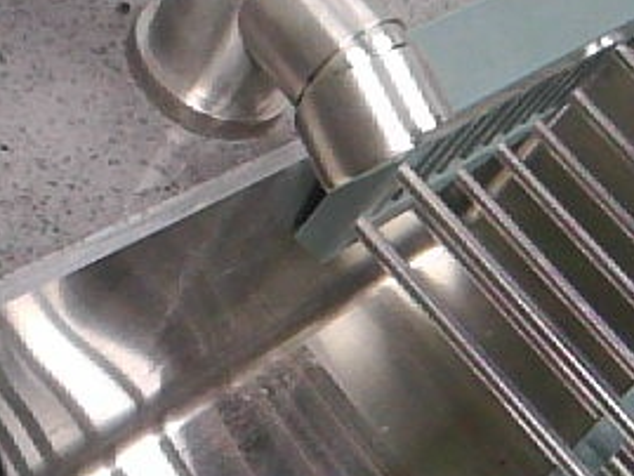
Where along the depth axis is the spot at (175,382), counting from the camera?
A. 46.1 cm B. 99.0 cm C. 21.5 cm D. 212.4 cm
A.

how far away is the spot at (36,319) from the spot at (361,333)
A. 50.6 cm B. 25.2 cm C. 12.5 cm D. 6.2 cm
B.

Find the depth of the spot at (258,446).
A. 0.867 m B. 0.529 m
B.

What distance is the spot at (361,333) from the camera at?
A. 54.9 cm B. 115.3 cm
A.

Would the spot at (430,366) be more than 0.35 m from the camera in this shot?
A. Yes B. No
A.

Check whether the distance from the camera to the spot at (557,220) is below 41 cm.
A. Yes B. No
B.

